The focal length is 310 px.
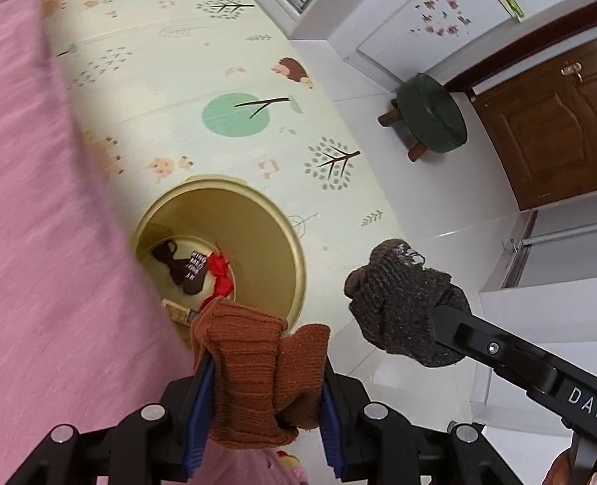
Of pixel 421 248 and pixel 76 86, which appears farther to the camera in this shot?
pixel 421 248

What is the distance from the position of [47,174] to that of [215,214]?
43.1cm

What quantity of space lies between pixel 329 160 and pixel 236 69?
0.42m

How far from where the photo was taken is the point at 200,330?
0.10 meters

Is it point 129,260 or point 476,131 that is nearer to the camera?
point 129,260

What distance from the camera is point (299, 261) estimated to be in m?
0.52

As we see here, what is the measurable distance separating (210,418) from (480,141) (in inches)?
88.82

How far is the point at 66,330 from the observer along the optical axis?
0.13 meters

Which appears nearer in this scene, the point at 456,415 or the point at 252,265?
the point at 252,265

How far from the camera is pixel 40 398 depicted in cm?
10.9

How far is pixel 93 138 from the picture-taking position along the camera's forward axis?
1.994 feet

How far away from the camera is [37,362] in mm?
115

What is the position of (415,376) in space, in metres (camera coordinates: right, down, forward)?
(0.441, 0.473, 1.007)

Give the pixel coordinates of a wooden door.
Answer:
(581, 102)

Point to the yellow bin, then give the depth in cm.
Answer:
(288, 254), 52.9 cm

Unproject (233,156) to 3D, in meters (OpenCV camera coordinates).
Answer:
(-0.169, -0.232, 0.798)

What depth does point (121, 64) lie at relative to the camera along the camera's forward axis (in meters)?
0.68

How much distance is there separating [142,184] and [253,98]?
440mm

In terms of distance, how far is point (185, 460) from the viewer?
0.06 m

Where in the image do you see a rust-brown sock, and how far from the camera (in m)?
[258, 375], 0.093 m
